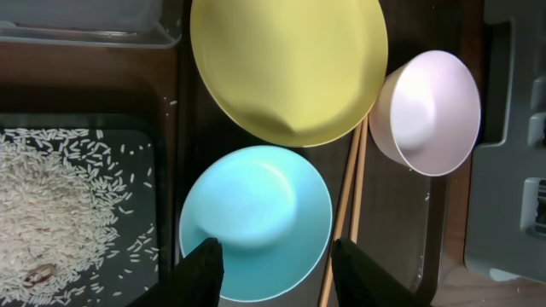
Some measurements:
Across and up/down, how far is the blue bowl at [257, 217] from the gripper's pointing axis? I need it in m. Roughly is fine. Left by 0.02 metres, down by 0.09 metres
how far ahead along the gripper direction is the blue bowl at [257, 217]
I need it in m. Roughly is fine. 0.13 metres
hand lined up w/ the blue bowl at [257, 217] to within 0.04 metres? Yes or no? No
